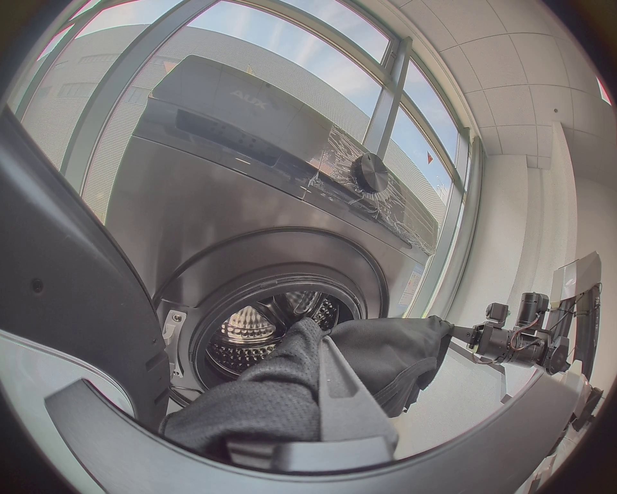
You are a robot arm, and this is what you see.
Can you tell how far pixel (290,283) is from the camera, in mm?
Around 218 millimetres.
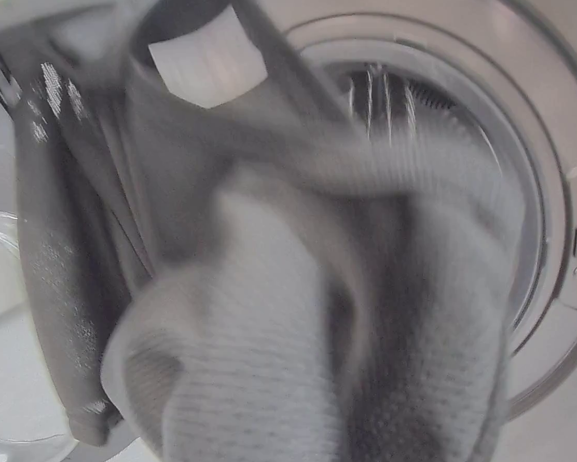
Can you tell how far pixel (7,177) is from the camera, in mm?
Around 181 millimetres.
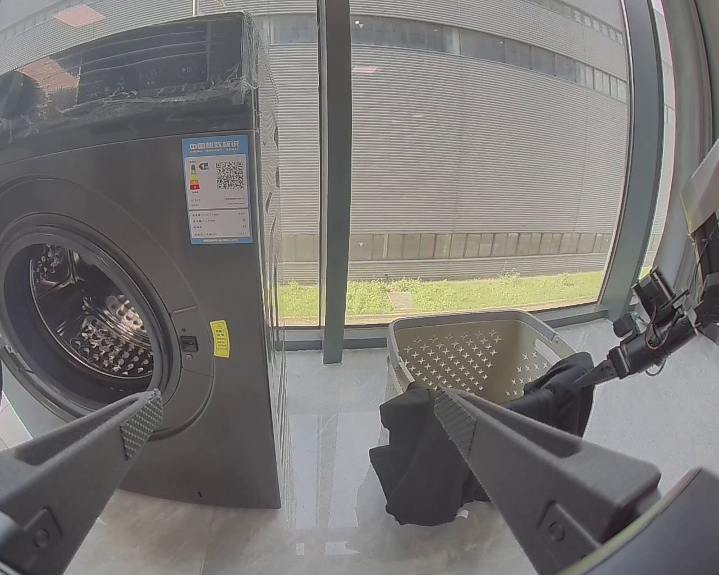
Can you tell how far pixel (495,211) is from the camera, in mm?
Around 1037 millimetres.
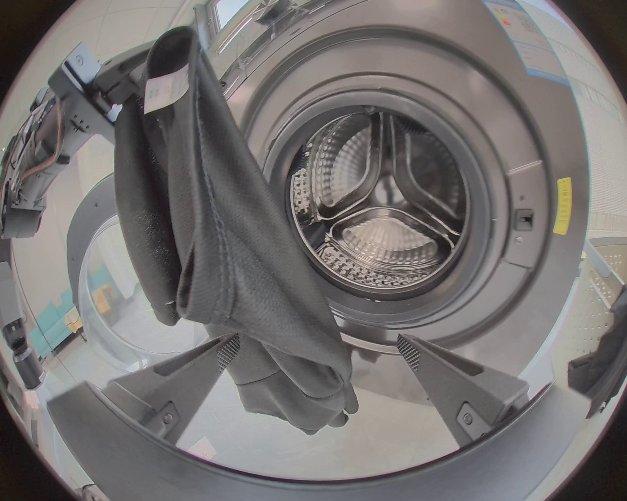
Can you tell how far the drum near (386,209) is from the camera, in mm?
Around 439 millimetres.
